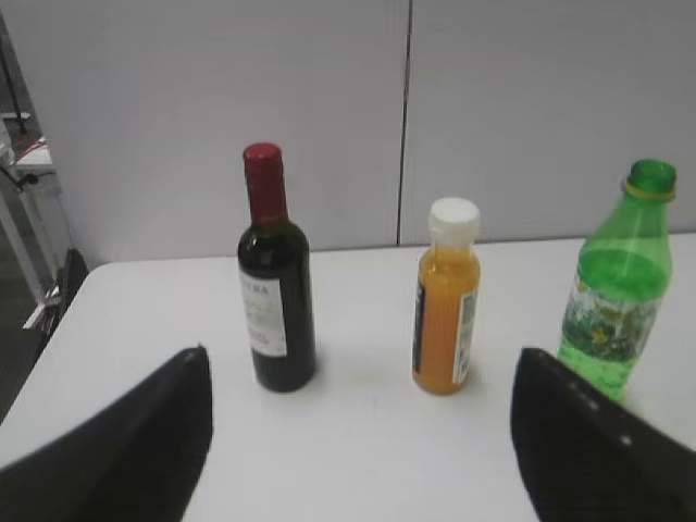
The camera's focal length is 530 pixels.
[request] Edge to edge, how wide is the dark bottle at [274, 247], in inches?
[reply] 2.2 in
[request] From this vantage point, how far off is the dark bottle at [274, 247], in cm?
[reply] 42.8 cm
